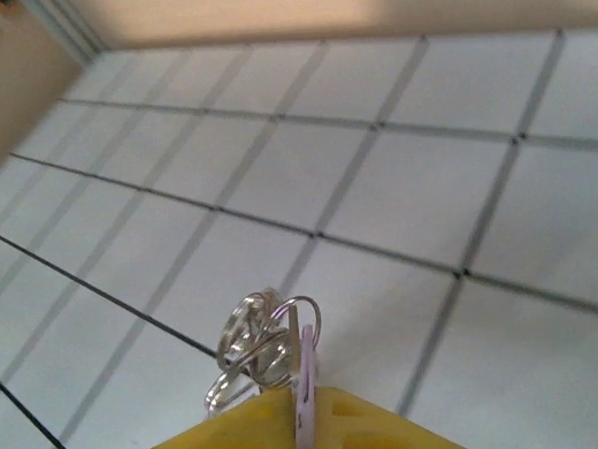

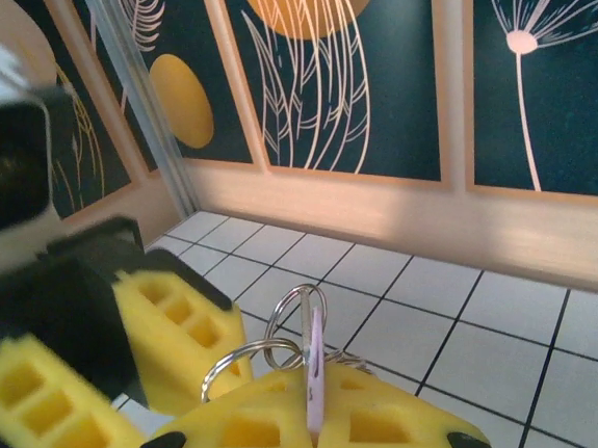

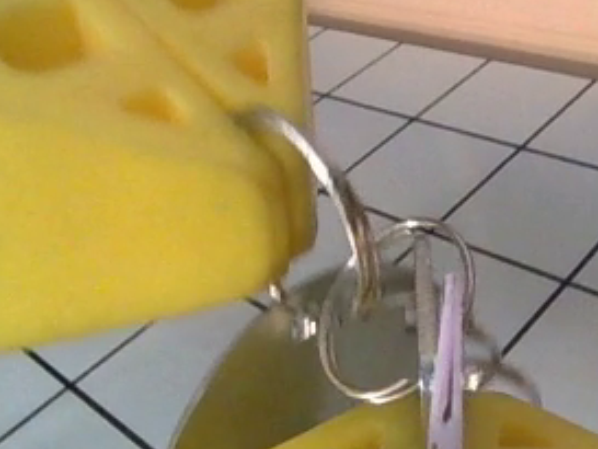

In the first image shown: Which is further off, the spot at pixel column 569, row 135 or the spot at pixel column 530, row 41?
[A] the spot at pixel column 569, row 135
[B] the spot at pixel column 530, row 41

B

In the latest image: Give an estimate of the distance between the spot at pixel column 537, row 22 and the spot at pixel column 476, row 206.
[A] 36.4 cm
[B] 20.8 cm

B

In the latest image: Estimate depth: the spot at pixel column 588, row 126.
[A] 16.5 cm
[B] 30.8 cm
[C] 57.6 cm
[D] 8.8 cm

C

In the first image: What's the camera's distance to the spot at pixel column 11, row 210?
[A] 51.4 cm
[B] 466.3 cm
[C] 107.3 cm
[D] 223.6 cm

A

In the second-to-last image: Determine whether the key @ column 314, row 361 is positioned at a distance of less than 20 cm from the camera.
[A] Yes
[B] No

A

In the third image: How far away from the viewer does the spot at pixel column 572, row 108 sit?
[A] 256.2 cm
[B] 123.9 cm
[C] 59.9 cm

C

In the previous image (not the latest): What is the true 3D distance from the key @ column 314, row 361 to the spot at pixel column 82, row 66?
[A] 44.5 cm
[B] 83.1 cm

B

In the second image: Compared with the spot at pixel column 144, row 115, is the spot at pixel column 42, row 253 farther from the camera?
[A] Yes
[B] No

B

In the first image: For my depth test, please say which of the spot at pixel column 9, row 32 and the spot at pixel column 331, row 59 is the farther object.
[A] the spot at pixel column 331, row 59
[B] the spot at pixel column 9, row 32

B

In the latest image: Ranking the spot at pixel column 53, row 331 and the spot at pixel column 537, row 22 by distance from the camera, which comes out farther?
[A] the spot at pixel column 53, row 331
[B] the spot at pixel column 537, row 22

B

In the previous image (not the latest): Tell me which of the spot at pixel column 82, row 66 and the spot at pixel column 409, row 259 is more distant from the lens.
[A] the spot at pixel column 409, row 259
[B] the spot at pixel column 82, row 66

B

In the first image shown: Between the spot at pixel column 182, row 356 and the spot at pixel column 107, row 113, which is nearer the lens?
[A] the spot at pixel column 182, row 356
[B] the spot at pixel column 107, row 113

A

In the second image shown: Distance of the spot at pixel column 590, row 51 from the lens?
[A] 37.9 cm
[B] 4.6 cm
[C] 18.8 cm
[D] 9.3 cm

A

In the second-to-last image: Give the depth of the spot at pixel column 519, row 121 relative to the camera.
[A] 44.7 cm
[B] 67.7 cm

A

